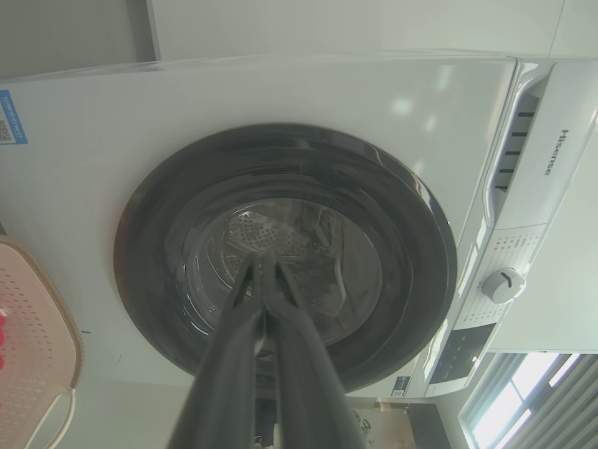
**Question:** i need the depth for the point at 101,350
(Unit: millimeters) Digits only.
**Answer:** 560

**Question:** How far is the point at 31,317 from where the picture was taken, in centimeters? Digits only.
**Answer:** 41.0

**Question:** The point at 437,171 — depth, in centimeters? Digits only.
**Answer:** 38.6

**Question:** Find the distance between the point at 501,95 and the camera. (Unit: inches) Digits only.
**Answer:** 13.8

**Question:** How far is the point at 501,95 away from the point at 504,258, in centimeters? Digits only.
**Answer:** 23.5

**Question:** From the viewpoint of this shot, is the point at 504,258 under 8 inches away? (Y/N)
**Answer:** N.

